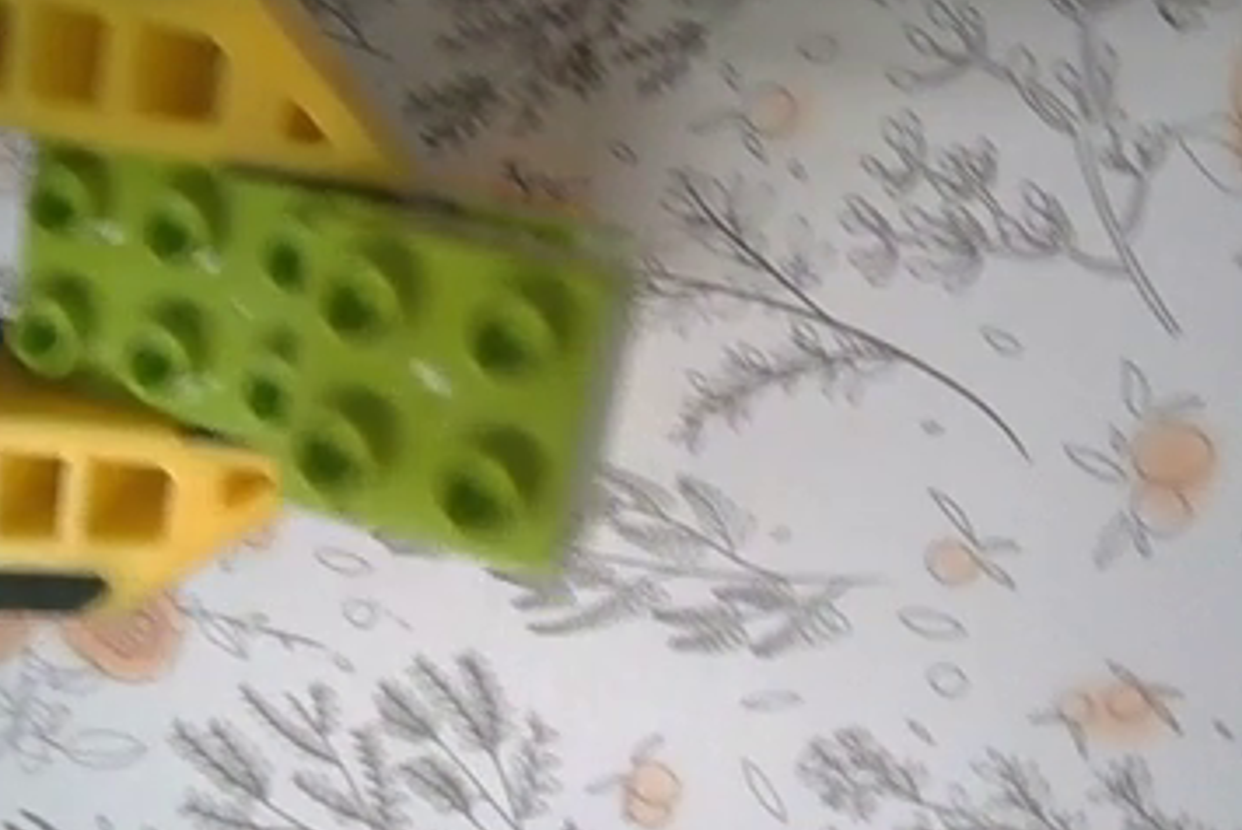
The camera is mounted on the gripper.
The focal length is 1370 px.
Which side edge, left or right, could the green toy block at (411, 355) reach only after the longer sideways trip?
Right
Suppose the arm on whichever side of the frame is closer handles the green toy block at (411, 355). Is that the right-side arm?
No
